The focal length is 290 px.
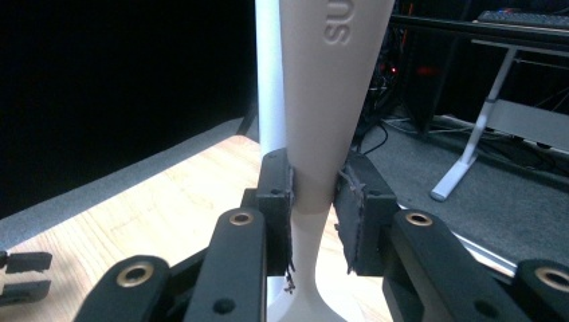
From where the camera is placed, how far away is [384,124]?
1976 mm

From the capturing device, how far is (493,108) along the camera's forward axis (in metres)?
1.349

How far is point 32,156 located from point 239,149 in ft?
3.308

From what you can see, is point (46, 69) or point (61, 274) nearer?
point (61, 274)

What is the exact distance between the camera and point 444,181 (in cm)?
140.9

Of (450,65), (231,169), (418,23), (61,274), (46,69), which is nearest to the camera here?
(61,274)

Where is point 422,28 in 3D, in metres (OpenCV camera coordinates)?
(0.431, -0.411, 0.904)

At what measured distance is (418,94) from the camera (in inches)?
71.22

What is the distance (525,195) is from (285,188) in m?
1.736

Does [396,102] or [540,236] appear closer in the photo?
[540,236]

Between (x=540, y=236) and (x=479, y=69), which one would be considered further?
(x=479, y=69)

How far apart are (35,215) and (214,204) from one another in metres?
1.208

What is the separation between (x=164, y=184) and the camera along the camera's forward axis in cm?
56.2

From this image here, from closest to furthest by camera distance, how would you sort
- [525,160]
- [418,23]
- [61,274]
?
[61,274]
[418,23]
[525,160]

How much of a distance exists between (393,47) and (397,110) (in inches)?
17.80

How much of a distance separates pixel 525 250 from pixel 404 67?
127.5cm

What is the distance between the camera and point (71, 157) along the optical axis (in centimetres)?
124.2

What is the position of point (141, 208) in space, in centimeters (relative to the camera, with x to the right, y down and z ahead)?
(-24.9, 8.4, 50.9)

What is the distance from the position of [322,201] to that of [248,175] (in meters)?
0.494

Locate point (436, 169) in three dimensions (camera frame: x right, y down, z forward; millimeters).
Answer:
(819, 49, 1558)

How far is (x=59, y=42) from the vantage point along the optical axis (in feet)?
3.382

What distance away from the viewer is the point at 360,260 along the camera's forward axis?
0.264ft

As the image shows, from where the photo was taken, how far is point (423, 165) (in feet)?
5.219
